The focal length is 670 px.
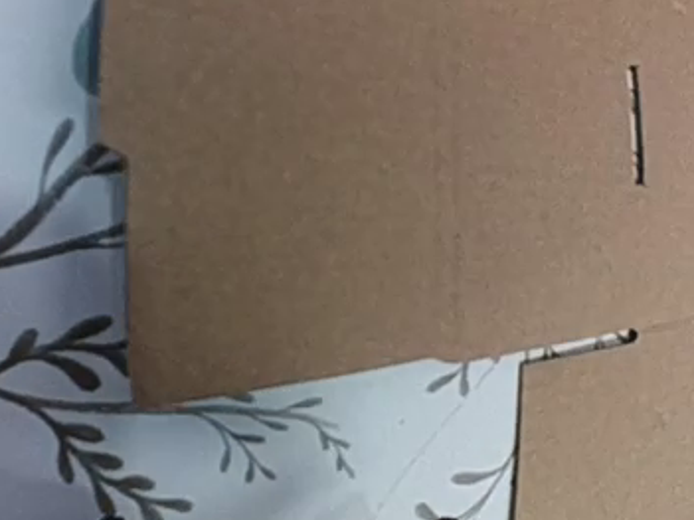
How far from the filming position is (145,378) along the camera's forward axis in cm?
9.6

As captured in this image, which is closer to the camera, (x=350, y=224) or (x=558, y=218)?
(x=350, y=224)

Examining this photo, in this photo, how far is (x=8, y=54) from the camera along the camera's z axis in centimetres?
8.4

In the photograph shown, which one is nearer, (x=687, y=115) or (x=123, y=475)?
(x=123, y=475)

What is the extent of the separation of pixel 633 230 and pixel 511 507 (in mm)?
71

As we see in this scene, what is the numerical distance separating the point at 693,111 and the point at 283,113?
129mm

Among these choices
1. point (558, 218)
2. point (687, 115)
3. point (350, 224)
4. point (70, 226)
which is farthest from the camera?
point (687, 115)

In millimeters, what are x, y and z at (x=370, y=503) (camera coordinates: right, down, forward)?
(5, 45, 120)

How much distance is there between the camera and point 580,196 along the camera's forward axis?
14.4cm

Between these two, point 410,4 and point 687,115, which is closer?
point 410,4

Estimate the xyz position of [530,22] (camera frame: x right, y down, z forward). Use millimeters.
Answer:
(40, -50, 135)

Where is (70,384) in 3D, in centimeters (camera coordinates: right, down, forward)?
(-4.0, 1.9, 9.1)

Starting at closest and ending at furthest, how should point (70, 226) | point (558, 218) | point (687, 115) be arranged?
point (70, 226) → point (558, 218) → point (687, 115)

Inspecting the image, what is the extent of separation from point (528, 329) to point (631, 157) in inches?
2.10

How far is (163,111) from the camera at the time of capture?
0.310ft

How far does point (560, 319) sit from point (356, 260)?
55 millimetres

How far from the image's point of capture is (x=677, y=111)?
0.167 metres

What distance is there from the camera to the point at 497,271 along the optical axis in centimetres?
13.1

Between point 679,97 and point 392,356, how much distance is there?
11.4cm

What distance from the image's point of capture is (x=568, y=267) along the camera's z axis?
5.61 inches

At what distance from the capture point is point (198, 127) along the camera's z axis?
9.7 cm

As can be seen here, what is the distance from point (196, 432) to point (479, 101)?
0.261 feet

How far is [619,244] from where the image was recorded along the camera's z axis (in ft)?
0.501
